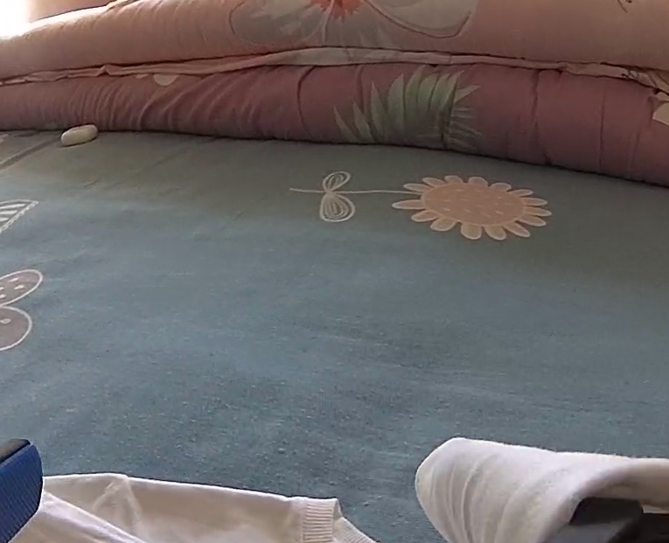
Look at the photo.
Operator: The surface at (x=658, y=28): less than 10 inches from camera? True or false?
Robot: false
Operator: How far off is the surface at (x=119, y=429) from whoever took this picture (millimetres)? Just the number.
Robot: 362
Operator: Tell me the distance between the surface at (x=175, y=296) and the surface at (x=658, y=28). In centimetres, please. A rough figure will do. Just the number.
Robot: 57
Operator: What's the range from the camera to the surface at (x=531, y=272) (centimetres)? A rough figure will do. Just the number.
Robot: 51
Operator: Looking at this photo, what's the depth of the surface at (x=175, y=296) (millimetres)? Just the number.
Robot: 493
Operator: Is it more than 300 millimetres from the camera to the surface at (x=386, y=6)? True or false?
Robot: true
